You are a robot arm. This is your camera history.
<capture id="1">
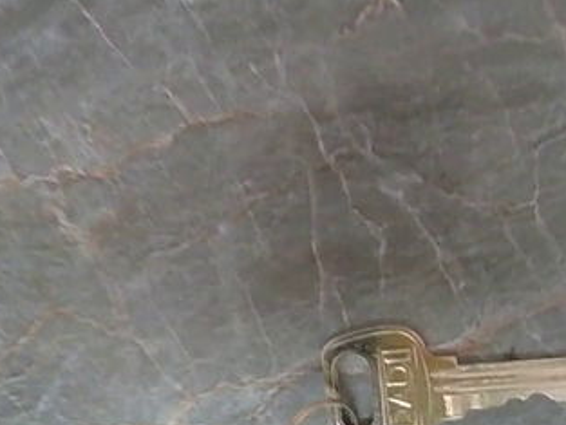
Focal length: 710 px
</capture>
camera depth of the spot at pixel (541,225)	13 cm
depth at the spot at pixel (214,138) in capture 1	14 cm
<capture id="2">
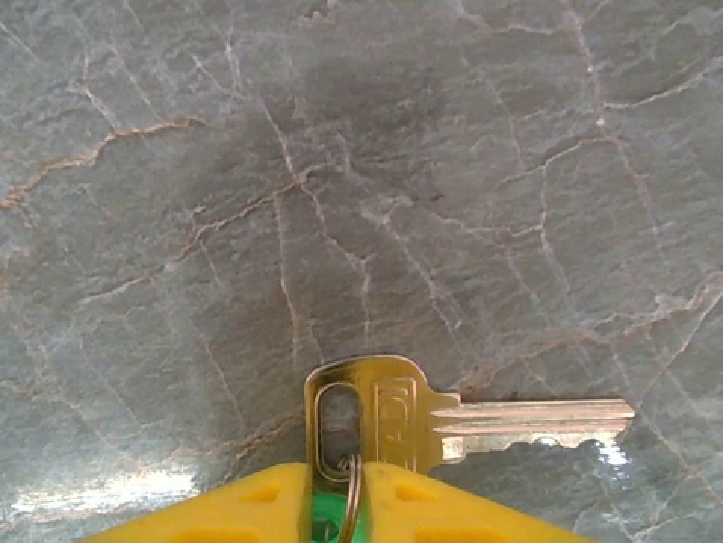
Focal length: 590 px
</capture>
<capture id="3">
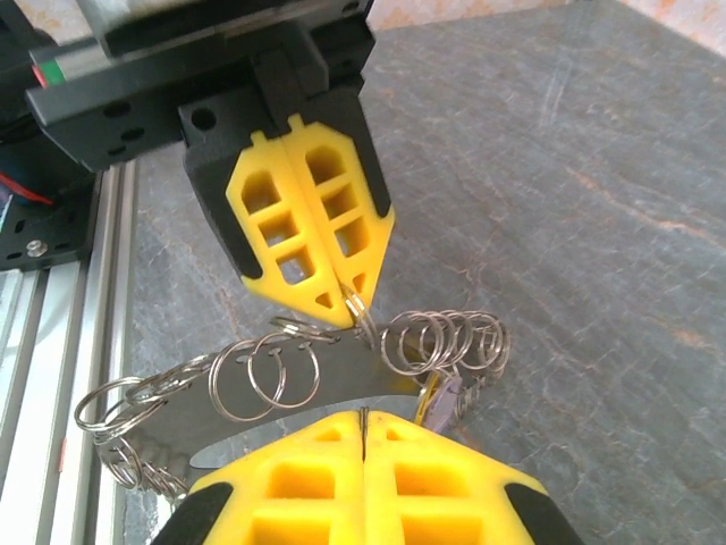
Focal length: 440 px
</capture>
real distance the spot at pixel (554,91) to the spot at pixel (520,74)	5 cm
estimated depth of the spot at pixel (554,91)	50 cm
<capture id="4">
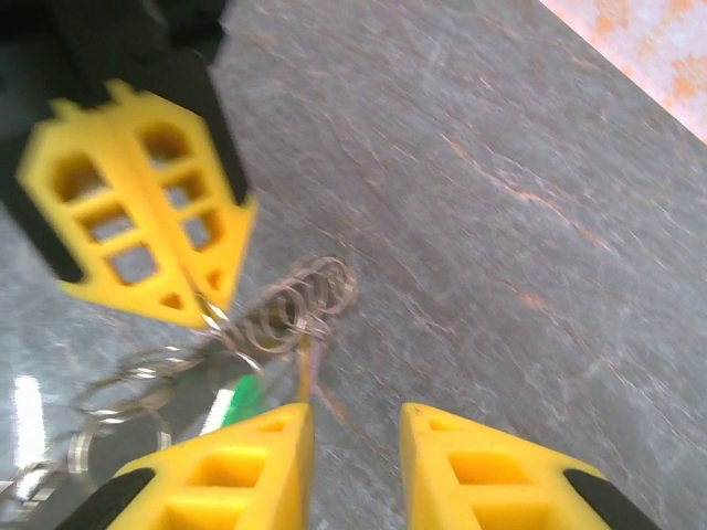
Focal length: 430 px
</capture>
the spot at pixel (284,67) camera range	44 cm
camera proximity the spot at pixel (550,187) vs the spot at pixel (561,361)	the spot at pixel (561,361)
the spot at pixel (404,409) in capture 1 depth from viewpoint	13 cm
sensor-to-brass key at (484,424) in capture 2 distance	10 cm
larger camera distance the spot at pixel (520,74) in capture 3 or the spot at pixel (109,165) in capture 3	the spot at pixel (520,74) in capture 3
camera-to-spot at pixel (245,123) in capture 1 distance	13 cm
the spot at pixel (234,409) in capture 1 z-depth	14 cm
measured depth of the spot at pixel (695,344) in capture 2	10 cm
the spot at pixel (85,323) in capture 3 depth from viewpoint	31 cm
